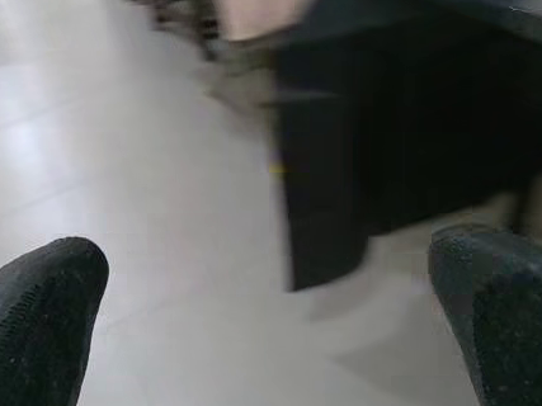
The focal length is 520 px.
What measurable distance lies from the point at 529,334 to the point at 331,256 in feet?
2.57

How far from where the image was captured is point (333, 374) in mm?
935

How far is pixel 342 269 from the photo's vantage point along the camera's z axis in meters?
0.89

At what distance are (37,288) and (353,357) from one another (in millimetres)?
939

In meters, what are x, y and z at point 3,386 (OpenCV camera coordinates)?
(-0.033, 0.023, 0.063)

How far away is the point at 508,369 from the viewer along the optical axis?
0.267 ft

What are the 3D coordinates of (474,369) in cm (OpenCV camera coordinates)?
(3.5, 2.8, 9.2)

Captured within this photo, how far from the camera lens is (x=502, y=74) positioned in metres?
0.80

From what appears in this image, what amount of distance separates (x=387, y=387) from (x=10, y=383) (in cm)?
92.0

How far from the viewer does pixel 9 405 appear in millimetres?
64

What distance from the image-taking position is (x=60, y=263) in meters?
0.08

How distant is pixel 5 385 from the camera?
6.4 centimetres

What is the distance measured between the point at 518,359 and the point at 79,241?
0.248 ft

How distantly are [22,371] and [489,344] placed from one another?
70 millimetres

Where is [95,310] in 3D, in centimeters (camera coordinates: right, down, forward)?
(-3.4, 2.1, 10.0)

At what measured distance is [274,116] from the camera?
706mm

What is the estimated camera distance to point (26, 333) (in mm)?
69
